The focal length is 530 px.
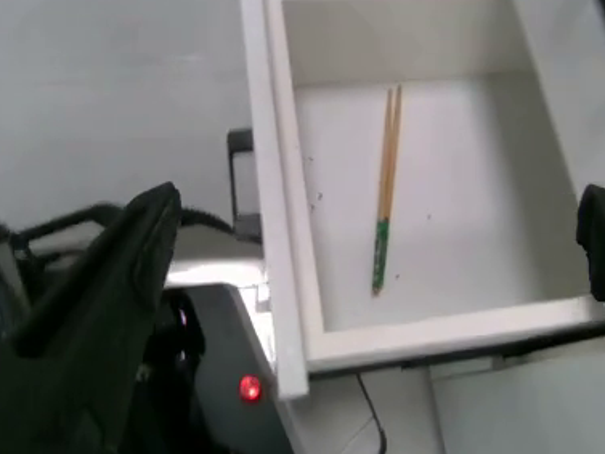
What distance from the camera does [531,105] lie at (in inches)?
22.74

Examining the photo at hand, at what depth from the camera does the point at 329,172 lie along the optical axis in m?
0.55

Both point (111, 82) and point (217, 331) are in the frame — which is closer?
point (217, 331)

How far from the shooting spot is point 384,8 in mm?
475

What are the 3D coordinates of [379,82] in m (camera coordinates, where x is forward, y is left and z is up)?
(0.583, -0.087, 0.164)

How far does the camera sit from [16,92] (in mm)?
1011

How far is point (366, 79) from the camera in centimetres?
57.6

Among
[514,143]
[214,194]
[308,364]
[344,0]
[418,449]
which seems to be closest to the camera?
[308,364]

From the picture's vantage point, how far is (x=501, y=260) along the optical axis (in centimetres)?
52.5

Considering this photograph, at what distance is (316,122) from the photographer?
22.53 inches

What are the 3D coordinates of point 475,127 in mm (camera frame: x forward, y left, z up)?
(571, -194, 112)

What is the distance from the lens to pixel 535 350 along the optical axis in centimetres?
46.9

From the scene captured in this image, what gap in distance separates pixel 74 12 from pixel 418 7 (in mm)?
845

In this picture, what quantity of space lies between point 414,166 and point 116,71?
70.6 centimetres

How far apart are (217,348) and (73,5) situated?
0.82m

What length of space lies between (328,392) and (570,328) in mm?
306

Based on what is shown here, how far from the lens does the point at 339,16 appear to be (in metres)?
0.48

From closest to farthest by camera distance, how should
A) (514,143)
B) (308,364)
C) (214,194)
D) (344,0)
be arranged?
(308,364) → (344,0) → (514,143) → (214,194)

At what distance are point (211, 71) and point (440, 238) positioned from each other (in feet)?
2.16

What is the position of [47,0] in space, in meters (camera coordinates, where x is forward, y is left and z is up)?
(1.076, 0.512, 0.457)

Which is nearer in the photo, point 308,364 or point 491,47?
point 308,364

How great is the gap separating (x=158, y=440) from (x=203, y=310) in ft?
0.52

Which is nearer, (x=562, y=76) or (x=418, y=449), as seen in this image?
(x=562, y=76)
